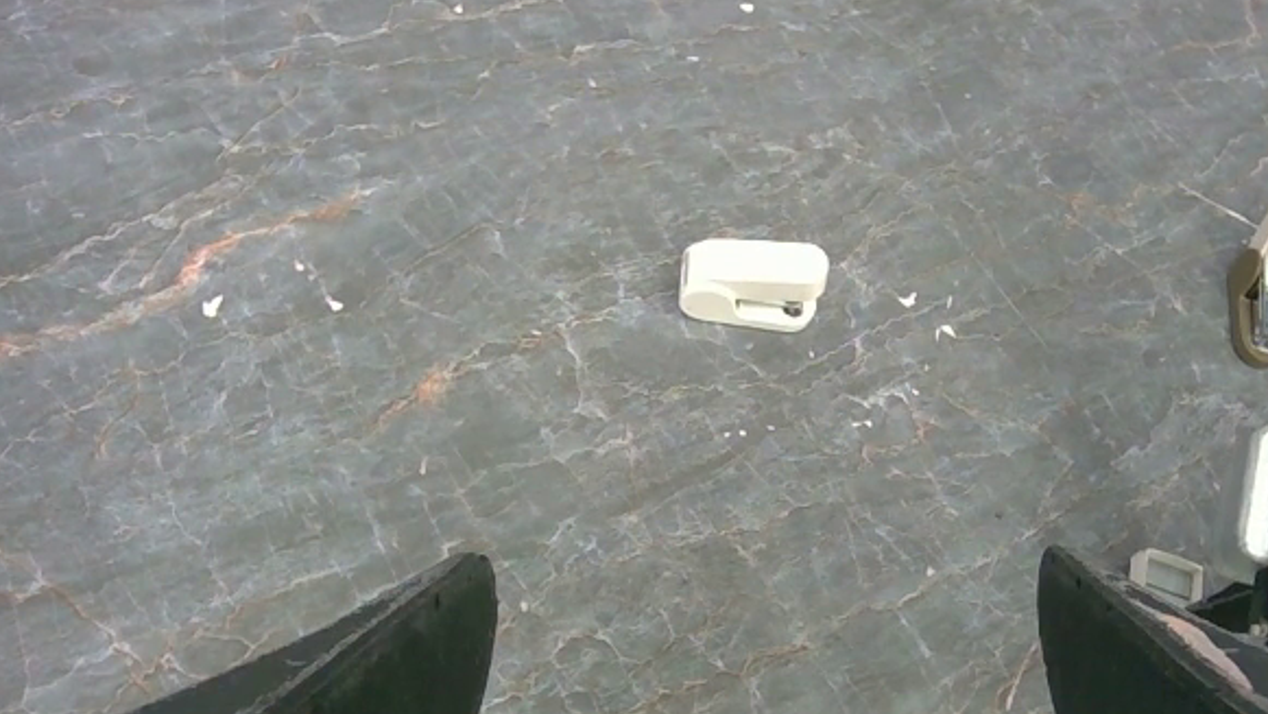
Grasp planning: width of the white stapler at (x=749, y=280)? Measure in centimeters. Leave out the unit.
4.1
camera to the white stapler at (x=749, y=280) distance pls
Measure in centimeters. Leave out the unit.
42.3
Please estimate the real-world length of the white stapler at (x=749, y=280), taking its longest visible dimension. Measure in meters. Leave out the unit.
0.064
